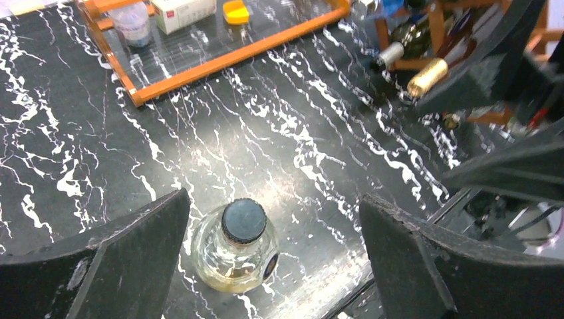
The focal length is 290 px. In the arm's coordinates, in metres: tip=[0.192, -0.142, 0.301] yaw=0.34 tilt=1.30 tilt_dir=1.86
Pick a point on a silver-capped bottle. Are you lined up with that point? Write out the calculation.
Silver-capped bottle: pixel (233, 270)
Spot straight below the gripper: (261, 213)
Error right in the picture ≈ -0.011 m
Error up in the picture ≈ -0.029 m
Picture right, in the arm's axes = (cos(yaw), sin(yaw)) = (cos(0.34), sin(0.34)) = (0.943, 0.333)
Picture up, in the arm's axes = (-sin(yaw), cos(yaw)) = (-0.333, 0.943)
Move = error right × picture right + error up × picture up = -0.011 × (0.943, 0.333) + (-0.029) × (-0.333, 0.943) = (-0.001, -0.031) m
New position = tip + move = (0.192, -0.142) + (-0.001, -0.031) = (0.191, -0.173) m
Length of the move = √((-0.001)² + (-0.031)²) = 0.031 m
Lined up (within 0.02 m)? 0.031 ≥ 0.02, so no
